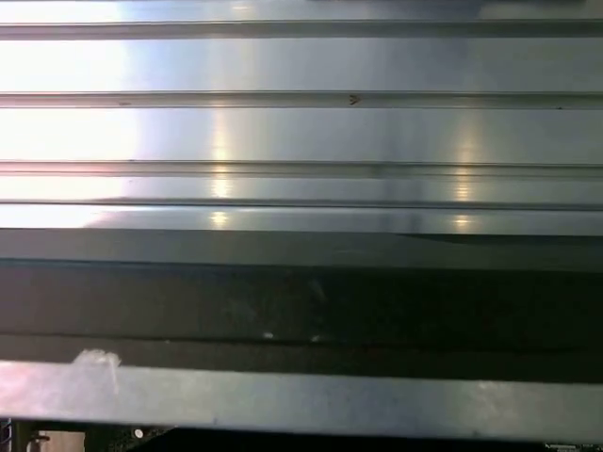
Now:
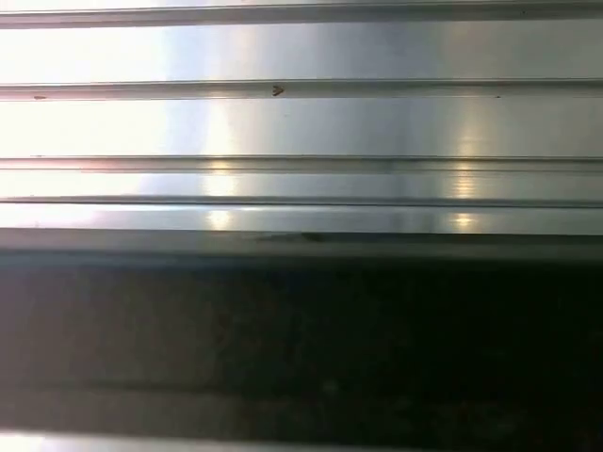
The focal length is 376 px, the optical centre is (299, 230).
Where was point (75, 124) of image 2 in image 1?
[161, 130]
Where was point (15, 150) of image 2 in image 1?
[102, 154]
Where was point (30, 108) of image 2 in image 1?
[118, 114]
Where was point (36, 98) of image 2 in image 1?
[124, 105]
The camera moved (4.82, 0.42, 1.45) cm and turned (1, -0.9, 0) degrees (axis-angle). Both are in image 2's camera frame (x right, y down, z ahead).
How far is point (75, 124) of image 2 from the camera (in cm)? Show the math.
In image 1: (161, 130)
Lens distortion: small
Without the rotation = (161, 130) rotated by (-1, 0.9, 0) degrees = (168, 138)
Disparity in x = 168 - 75 = 93 px
Pixels from centre = 168 - 299 = -131 px
Depth = (focal length * move right - pixels from centre * move ahead) / disparity = (376 * 4.82 - (-131) * 1.45) / 93 = (1812.32 - (-189.95)) / 93 = 2002.27 / 93 = 21.5 cm
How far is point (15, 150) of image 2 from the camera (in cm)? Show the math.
In image 1: (102, 154)
Lens distortion: small
Without the rotation = (102, 154) rotated by (-1, 0.9, 0) degrees = (110, 161)
Disparity in x = 110 - 15 = 95 px
Pixels from centre = 110 - 299 = -189 px
Depth = (focal length * move right - pixels from centre * move ahead) / disparity = (376 * 4.82 - (-189) * 1.45) / 95 = (1812.32 - (-274.05)) / 95 = 2086.37 / 95 = 22.0 cm
